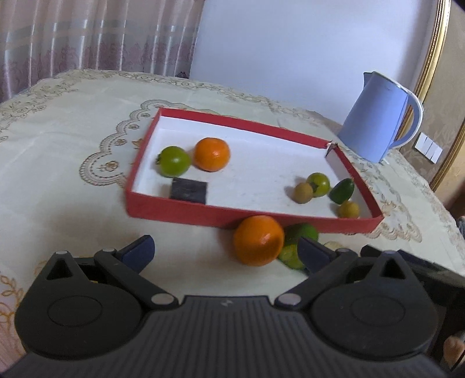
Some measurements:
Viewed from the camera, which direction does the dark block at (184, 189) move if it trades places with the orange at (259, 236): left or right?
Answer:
Right.
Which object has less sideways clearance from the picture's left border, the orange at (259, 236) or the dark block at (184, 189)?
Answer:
The dark block.
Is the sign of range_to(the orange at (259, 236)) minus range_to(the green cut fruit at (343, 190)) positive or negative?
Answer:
Negative.
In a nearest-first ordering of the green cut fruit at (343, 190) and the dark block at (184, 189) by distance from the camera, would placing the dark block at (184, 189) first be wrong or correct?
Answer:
Correct.
